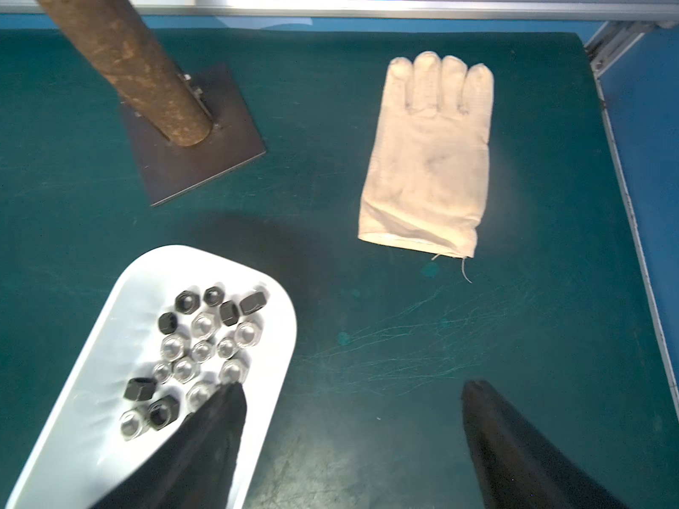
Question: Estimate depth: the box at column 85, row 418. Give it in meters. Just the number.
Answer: 0.26

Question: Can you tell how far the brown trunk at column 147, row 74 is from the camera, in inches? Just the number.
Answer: 10

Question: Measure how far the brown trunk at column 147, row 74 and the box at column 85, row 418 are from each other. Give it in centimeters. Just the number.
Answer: 29

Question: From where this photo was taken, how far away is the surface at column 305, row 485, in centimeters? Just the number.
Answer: 27

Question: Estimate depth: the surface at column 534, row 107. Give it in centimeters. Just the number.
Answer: 37

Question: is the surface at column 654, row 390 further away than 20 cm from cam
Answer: yep

